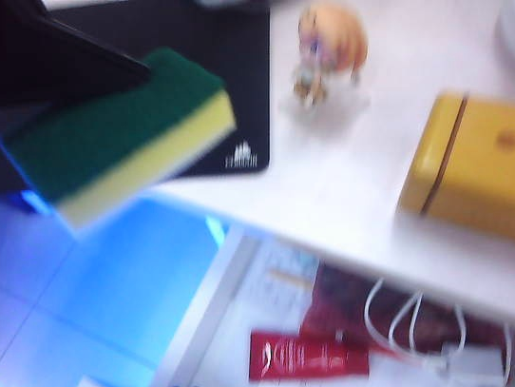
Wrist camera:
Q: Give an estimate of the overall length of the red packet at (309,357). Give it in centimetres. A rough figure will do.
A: Around 12 centimetres long.
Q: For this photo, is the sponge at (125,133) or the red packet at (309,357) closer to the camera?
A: The closer one is the sponge.
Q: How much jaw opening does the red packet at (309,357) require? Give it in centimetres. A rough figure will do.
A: My estimate is 4 centimetres.
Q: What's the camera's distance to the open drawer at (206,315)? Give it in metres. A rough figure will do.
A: Depth: 0.45 metres.
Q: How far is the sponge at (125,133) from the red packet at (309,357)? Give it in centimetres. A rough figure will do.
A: I'd say 33 centimetres.
